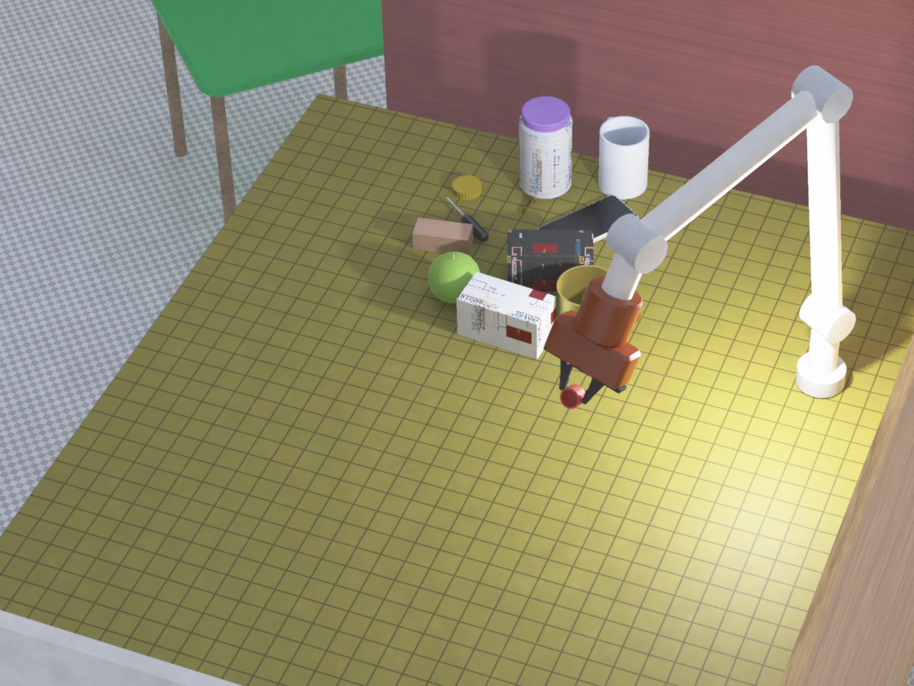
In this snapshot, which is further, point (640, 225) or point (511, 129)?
point (511, 129)

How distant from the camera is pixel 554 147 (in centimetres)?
366.7

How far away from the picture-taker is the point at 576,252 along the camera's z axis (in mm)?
3541

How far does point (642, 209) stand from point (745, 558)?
0.73 meters

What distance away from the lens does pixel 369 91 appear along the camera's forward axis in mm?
5444

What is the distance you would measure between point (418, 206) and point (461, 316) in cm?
30.7

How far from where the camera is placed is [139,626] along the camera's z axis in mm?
3128

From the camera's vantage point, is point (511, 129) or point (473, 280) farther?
point (511, 129)

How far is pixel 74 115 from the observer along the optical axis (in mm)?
5402

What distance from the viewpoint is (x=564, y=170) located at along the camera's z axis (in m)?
3.71

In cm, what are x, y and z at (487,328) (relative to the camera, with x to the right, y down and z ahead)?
(4.5, -2.1, 348.3)

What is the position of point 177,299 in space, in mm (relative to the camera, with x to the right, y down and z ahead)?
(-419, -65, 3590)

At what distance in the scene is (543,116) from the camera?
3.66 metres

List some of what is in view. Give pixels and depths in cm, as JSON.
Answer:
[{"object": "cap", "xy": [467, 187], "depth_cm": 375.0}, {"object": "block", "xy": [442, 236], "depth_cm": 363.5}]

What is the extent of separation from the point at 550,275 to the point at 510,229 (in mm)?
92

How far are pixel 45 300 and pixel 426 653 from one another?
6.863ft

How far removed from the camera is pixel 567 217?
3.70m
